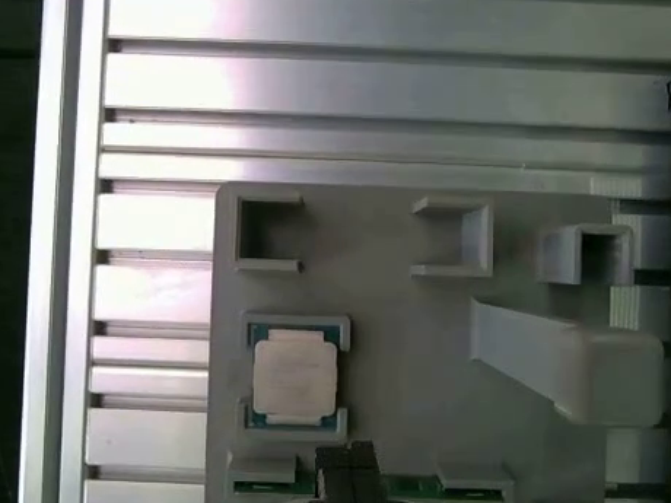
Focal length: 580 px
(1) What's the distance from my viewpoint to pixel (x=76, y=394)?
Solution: 31.8 cm.
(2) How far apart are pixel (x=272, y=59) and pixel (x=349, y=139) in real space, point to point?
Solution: 6.3 cm.
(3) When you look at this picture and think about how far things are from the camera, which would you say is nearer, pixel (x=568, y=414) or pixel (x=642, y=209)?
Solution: Pixel (x=568, y=414).
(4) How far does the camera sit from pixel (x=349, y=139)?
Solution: 32.6 cm.
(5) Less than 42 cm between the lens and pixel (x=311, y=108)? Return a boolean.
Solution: True
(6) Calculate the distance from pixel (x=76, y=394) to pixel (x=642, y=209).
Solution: 33.5 cm.
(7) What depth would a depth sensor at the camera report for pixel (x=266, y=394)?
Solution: 30.1 cm.
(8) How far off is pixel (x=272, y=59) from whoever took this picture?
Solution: 32.5 cm.
